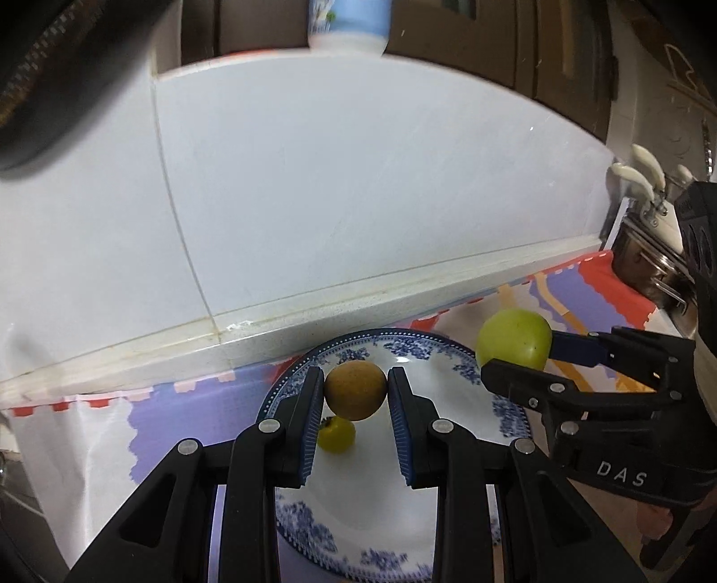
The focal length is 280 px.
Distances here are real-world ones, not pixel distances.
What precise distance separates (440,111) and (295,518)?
0.997 feet

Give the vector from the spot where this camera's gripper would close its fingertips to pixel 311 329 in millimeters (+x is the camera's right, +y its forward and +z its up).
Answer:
(-38, 107, 13)

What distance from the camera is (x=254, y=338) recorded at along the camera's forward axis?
8.63 inches

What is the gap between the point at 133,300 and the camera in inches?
6.41

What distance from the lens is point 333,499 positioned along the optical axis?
0.154 m

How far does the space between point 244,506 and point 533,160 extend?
0.349 m

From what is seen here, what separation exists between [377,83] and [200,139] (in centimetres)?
11.7

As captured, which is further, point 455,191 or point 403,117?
point 455,191

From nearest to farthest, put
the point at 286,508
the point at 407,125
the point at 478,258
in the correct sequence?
the point at 286,508 → the point at 407,125 → the point at 478,258

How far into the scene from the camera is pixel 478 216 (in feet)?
0.818

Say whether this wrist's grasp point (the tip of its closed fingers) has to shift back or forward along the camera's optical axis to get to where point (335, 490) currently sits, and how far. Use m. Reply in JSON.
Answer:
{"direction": "forward", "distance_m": 0.029}

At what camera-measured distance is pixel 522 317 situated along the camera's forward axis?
13.0 centimetres

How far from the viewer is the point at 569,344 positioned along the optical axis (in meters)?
0.128

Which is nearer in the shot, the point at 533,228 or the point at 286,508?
the point at 286,508

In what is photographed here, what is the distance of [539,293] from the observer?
326 mm

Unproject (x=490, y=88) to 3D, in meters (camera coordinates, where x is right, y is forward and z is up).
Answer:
(0.115, 0.157, 0.183)

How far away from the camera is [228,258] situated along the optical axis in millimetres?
181

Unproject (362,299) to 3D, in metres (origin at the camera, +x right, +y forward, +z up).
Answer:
(0.006, 0.250, 0.004)

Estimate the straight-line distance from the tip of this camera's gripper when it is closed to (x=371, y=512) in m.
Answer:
0.108

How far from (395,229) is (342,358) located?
120 millimetres

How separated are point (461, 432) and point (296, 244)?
167 mm

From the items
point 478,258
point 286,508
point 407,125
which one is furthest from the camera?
point 478,258

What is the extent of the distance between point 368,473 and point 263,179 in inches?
8.35

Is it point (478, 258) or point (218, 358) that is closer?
point (218, 358)

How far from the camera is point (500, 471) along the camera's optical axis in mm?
60

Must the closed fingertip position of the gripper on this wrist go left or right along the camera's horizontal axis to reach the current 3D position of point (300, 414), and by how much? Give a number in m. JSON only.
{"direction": "left", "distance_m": 0.018}

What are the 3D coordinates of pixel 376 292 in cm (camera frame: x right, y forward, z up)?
(2.0, 25.5, 1.2)
